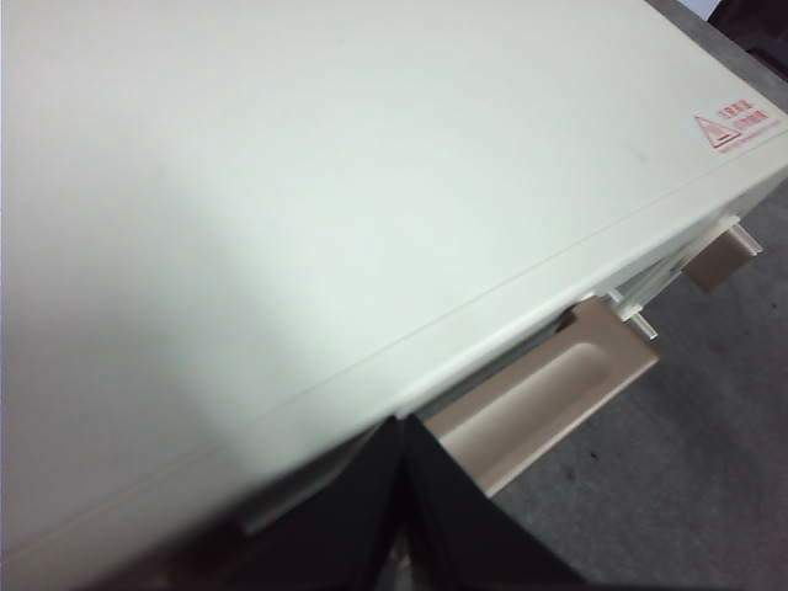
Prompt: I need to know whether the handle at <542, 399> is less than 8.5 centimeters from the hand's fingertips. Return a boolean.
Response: True

